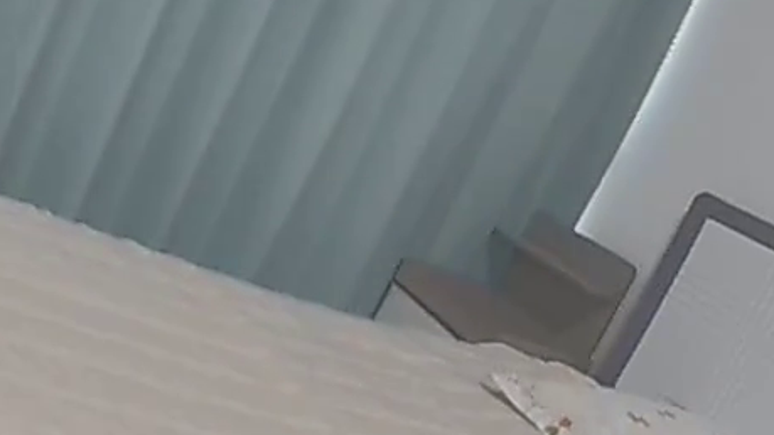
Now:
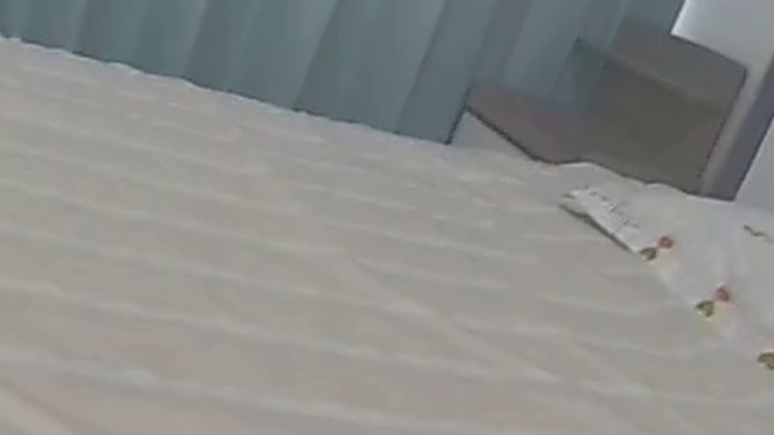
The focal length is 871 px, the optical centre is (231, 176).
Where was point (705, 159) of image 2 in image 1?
[594, 344]
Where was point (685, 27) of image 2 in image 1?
[585, 227]
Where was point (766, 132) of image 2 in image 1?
[647, 326]
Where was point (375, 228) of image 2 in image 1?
[350, 406]
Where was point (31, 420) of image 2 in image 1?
out of view
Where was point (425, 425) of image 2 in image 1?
out of view
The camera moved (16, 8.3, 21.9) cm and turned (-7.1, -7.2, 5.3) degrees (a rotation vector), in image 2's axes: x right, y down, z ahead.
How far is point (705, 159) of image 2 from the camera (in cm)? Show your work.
Match in image 1: (594, 344)
Lens distortion: too large to triangulate
Depth ≈ 139.0 cm
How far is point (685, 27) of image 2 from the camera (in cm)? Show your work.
Match in image 1: (585, 227)
Lens distortion: too large to triangulate
Depth ≈ 154.8 cm
